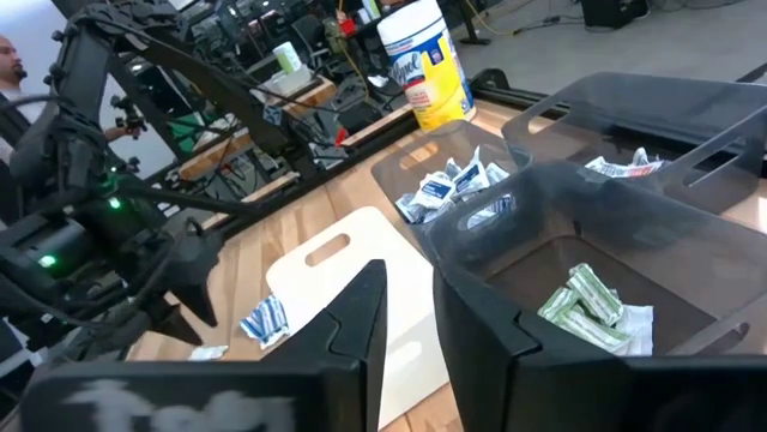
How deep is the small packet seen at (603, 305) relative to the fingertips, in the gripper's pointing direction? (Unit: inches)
Roughly 6.0in ahead of the tips.
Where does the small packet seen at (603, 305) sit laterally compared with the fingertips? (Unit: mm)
That's 156mm right.
